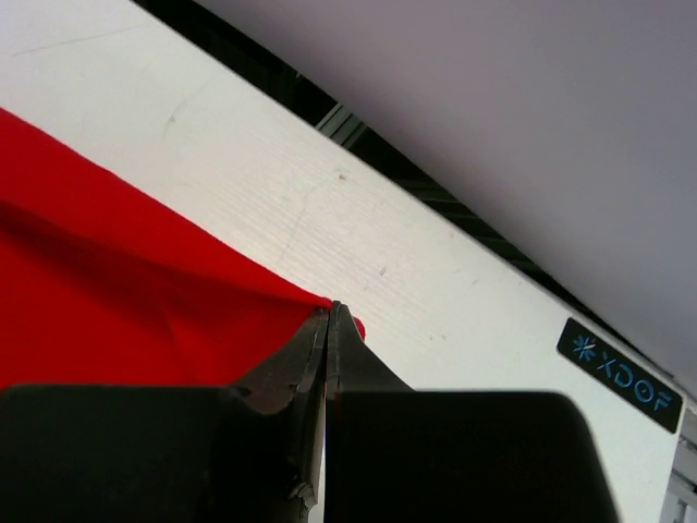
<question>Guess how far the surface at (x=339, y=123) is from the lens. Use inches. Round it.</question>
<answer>Roughly 14in from the viewpoint.</answer>
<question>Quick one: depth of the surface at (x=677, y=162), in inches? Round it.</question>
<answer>It's roughly 9in from the lens.</answer>
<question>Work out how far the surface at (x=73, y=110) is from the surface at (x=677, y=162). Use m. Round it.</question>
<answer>I'd say 0.39m.</answer>
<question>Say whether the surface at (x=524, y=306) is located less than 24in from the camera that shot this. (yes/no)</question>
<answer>yes</answer>
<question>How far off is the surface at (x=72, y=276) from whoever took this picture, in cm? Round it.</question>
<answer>That's 21cm.</answer>
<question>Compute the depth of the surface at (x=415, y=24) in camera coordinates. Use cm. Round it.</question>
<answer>About 26cm.</answer>
